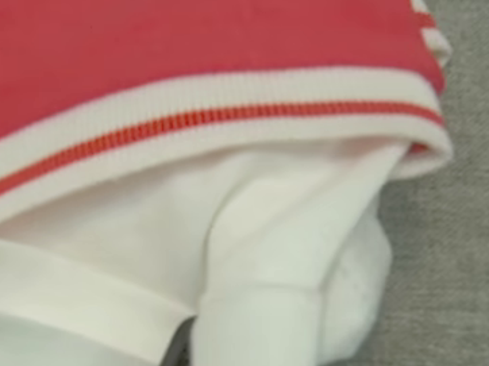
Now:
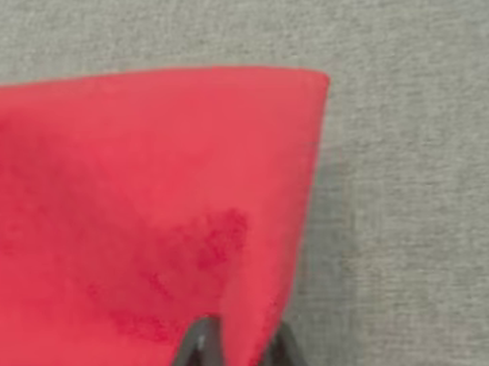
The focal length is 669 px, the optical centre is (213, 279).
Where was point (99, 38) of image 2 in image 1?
out of view
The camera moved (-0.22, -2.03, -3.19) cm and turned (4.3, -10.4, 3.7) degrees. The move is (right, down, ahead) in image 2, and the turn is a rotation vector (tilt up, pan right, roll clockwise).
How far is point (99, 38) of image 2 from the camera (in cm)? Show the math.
Match in image 1: out of view, so can't triangulate
Estimated depth ≈ 22.6 cm
